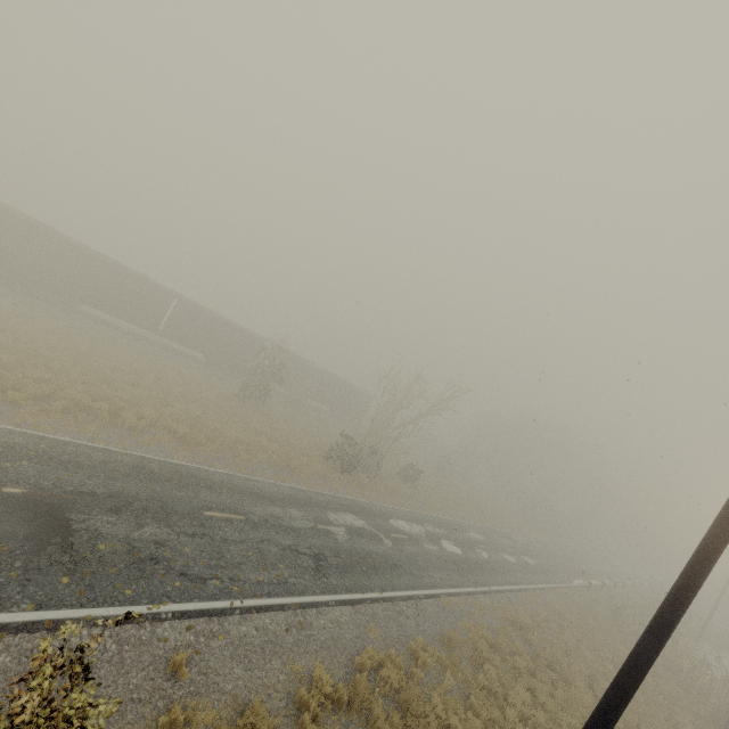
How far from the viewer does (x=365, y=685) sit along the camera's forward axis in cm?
830

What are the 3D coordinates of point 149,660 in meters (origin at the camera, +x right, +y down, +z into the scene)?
(-4.09, 5.63, 6.95)

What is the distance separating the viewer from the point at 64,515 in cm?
884

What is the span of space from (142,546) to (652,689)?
2274 centimetres

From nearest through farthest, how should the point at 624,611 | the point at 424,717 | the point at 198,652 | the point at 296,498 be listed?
the point at 198,652 < the point at 424,717 < the point at 296,498 < the point at 624,611

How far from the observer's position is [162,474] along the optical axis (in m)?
13.0

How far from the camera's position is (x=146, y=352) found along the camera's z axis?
97.5 ft

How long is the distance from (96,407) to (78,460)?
5.14 metres

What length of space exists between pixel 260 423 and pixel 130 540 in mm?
17171

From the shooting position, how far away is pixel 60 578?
7.34 meters

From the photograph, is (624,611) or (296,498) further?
(624,611)

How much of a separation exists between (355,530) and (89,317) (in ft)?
86.8

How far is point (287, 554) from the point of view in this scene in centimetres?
1227

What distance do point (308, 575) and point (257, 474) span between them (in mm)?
7352

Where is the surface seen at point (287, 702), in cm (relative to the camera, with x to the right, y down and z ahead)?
(-160, 702, 757)

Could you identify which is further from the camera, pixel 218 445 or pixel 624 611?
pixel 624 611

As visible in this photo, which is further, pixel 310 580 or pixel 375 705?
pixel 310 580

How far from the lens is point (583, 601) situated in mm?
26406

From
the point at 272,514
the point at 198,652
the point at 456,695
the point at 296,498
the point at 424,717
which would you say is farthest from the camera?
the point at 296,498
